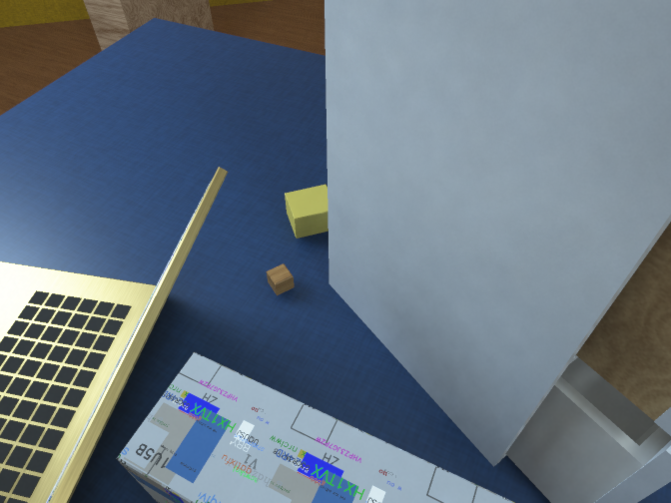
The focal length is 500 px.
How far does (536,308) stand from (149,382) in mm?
347

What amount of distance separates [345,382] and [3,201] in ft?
1.66

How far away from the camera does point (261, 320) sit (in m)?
0.51

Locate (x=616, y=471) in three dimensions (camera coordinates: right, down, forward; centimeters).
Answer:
(16.8, 13.2, 31.4)

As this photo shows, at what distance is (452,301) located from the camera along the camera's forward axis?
354 mm

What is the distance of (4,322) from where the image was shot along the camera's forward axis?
0.49 metres

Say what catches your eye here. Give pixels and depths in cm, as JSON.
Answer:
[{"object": "laptop", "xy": [10, 384], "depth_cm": 44.5}, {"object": "block", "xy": [280, 279], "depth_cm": 51.5}]

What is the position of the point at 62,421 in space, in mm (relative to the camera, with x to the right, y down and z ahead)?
(-237, 148, 421)

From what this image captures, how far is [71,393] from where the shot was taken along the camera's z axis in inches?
17.26

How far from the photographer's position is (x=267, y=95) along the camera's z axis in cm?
78.4

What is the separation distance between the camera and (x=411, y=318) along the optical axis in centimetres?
41.7

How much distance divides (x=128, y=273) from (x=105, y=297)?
0.146 feet

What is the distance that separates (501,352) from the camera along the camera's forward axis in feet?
1.09

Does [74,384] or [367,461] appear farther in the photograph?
[74,384]

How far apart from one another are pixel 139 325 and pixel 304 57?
2.265ft

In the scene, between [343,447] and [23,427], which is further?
[23,427]

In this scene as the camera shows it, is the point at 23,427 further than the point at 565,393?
Yes

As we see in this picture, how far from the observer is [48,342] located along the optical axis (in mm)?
474
